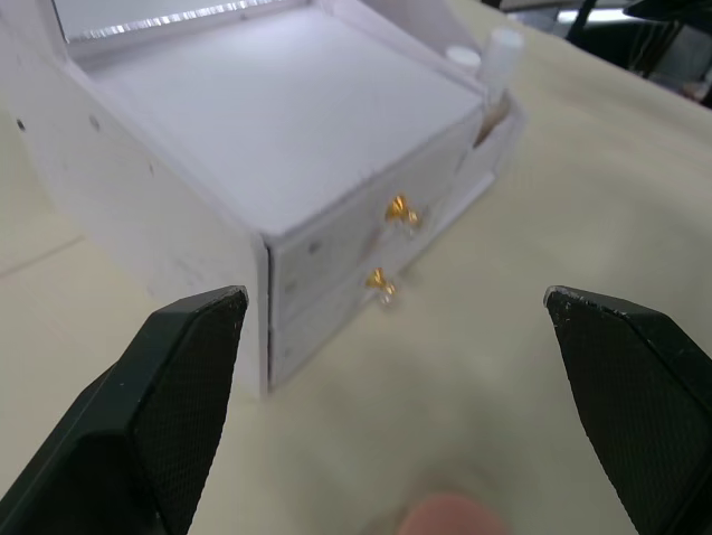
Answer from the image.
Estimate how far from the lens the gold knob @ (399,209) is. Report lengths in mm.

~205 mm.

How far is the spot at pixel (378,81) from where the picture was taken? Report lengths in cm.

~22.4 cm.

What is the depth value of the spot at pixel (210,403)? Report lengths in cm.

~7.8 cm.

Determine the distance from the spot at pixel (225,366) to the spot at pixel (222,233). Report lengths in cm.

~7.6 cm.

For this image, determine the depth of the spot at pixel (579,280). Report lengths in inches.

~12.6 in.

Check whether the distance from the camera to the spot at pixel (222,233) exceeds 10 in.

No.

